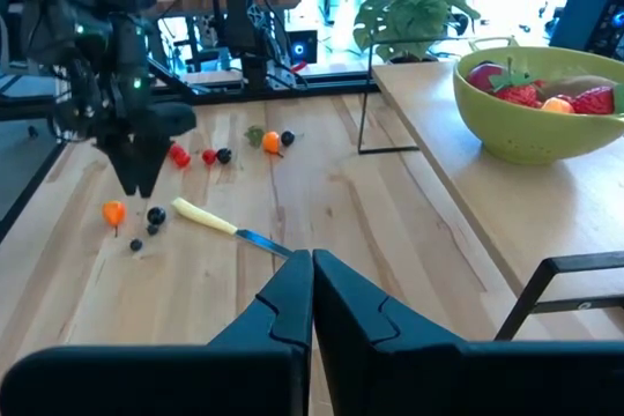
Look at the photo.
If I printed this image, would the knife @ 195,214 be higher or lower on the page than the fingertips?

The knife @ 195,214 is higher in the image.

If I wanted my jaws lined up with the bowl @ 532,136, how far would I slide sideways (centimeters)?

That's 18.1 centimeters to the right.

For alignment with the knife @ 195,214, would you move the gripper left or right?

I'd say left.

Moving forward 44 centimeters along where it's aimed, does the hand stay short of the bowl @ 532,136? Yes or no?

no

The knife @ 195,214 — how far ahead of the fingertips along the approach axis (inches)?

14.9 inches more.

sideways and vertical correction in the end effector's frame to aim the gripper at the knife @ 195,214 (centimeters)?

Move the gripper 12.8 centimeters to the left and 13.3 centimeters down.

